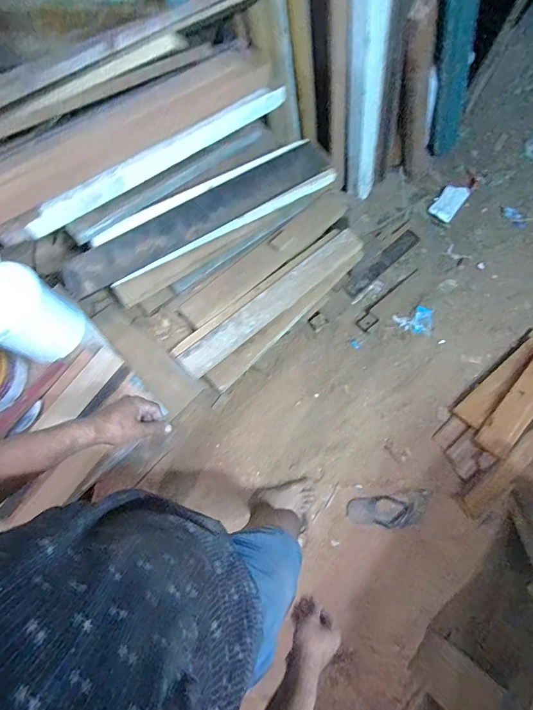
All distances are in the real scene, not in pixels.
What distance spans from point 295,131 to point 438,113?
847 millimetres

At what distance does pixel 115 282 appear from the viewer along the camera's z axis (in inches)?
35.17

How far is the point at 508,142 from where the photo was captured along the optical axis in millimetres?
1911

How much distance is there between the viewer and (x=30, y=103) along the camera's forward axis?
0.771 meters

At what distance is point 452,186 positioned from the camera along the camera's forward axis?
5.765 feet

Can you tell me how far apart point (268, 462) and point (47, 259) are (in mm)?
1028

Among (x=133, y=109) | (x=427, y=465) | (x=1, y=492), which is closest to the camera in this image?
(x=1, y=492)

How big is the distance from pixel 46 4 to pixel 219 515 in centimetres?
145.5

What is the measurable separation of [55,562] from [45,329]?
0.802 metres

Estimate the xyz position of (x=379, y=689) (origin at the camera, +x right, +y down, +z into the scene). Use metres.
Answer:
(0.369, 1.089, 1.175)

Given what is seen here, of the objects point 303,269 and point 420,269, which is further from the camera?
point 420,269

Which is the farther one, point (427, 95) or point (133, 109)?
point (427, 95)

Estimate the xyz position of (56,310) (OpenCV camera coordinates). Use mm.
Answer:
(-535, -114, 920)

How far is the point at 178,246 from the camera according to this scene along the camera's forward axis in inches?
36.63

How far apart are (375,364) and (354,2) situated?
1126 millimetres

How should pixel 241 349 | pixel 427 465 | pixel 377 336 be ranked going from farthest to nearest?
pixel 377 336 → pixel 427 465 → pixel 241 349

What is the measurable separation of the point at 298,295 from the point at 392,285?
628 mm

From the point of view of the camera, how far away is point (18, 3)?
72.4cm

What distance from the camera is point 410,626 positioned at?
47.60 inches

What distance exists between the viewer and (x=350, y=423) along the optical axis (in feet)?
4.648

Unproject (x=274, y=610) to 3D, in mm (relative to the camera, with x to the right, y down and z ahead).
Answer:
(13, 423, 597)

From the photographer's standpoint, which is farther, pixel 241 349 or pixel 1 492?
pixel 241 349

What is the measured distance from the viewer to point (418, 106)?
1513mm
